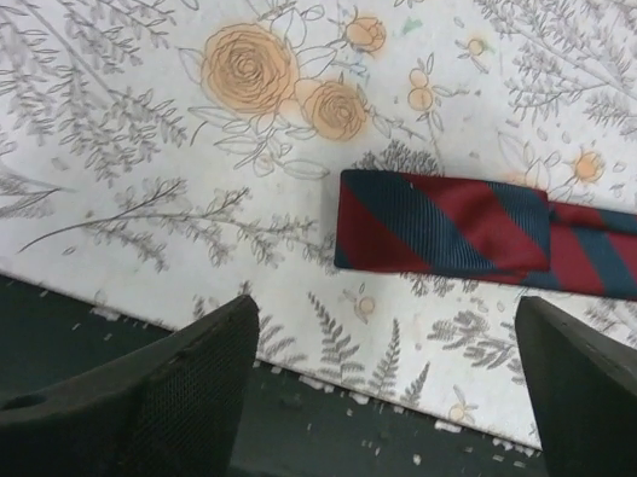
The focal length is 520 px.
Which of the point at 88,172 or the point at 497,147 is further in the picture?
the point at 497,147

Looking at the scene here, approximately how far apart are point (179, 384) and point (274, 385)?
0.453 ft

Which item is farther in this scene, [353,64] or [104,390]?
[353,64]

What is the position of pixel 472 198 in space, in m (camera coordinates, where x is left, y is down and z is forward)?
(-0.063, -0.016, 0.206)

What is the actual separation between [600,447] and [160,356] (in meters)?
0.083

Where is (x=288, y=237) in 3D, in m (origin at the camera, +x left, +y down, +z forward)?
(0.012, 0.000, 0.235)

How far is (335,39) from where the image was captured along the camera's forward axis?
24.0 cm

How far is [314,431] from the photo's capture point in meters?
0.236

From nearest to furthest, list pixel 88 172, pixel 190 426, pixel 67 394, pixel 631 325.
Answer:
pixel 67 394, pixel 190 426, pixel 88 172, pixel 631 325

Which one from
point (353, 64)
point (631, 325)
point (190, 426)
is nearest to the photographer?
point (190, 426)

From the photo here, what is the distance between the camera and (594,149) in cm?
27.0

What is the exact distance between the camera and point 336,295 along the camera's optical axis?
0.785 feet

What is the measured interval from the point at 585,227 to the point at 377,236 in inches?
5.13

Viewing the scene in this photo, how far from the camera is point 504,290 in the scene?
10.17 inches

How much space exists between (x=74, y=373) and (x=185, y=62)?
13.2cm

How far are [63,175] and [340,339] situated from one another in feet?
0.429

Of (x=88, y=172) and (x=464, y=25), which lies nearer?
(x=88, y=172)

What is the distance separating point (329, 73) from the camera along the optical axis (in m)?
0.239

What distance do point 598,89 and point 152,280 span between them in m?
0.248

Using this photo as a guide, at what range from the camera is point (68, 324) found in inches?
8.50

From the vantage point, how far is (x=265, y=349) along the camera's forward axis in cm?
23.2

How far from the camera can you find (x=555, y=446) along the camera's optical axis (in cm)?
11.2

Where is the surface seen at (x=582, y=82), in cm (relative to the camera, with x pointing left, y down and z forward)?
(-14.4, -8.6, 26.9)
